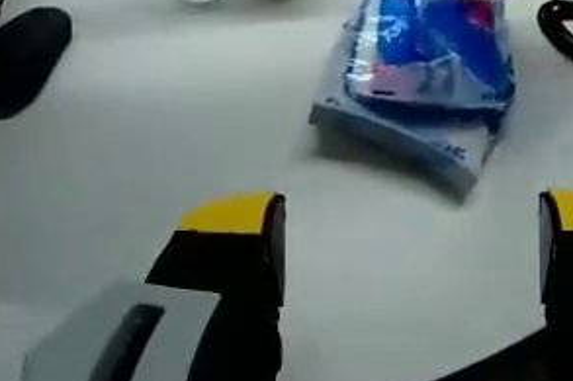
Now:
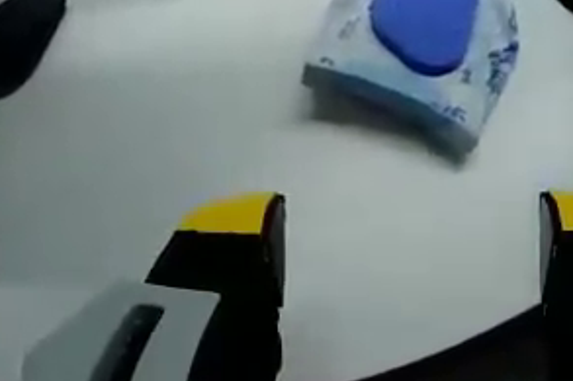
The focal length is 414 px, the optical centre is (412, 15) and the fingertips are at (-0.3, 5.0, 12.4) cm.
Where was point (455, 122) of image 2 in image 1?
[455, 161]
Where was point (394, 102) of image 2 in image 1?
[396, 141]
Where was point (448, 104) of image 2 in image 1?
[449, 144]
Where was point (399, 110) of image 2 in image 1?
[402, 149]
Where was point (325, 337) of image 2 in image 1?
[327, 361]
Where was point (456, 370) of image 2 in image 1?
out of view
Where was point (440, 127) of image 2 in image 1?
[441, 166]
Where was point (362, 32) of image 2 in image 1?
[365, 72]
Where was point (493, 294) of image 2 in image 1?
[493, 323]
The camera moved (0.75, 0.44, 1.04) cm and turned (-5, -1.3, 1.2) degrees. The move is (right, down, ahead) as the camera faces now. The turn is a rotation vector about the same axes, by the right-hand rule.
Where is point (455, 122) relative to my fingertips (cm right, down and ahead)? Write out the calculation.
Match in image 1: (455, 161)
Lens distortion: too large to triangulate
Depth by eye ≈ 21.2 cm
Right of the camera ≈ 2.3 cm
Down from the camera ≈ 5.6 cm
Offset = (right, down, depth) − fingertips = (2.3, 5.6, 21.2) − (-0.3, 5.0, 12.4) = (2.6, 0.6, 8.8) cm
If I closed now, would that point be between the fingertips? no
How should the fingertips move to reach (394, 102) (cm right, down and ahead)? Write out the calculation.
Match in image 1: (396, 141)
Lens distortion: small
Without the rotation = (396, 141) rotated by (5, 1.3, -1.2) degrees = (408, 103)
Parallax in x = 408 − 394 = 14 px
Pixels from centre = 408 − 412 = -4 px
Depth = (focal length × move right − pixels from centre × move ahead) ÷ parallax = (414 × 0.75 − (-4) × 1.04) ÷ 14 = (310.5 − (-4.16)) ÷ 14 = 314.66 ÷ 14 = 22.5 cm
Right of the camera = (x − centre x) × depth ÷ focal length = (394 − 412) × 22.5 ÷ 414 = -1.0 cm
Down from the camera = (y − centre y) × depth ÷ focal length = (102 − 15) × 22.5 ÷ 414 = 4.7 cm
Offset = (right, down, depth) − fingertips = (-1.0, 4.7, 22.5) − (-0.3, 5.0, 12.4) = (-0.7, -0.3, 10.1) cm
If I closed now, would that point be between the fingertips? no
